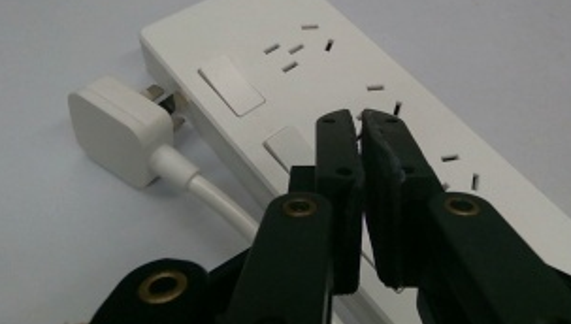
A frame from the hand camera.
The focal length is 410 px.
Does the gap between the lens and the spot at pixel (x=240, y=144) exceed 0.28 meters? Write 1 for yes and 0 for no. 0
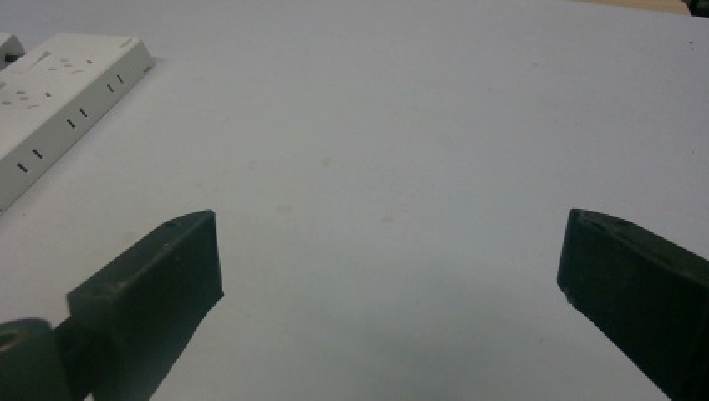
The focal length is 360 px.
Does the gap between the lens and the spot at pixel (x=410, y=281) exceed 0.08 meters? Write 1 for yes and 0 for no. 1
